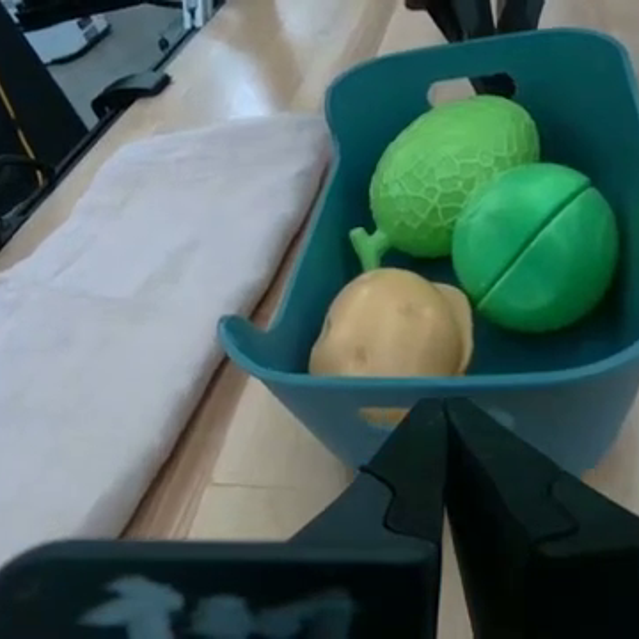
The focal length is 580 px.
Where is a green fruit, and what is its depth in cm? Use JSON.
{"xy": [536, 228], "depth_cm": 16.2}
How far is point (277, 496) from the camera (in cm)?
17.0
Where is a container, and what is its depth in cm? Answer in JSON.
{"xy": [597, 134], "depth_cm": 19.8}
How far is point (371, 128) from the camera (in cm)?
22.6
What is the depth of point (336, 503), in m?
0.066
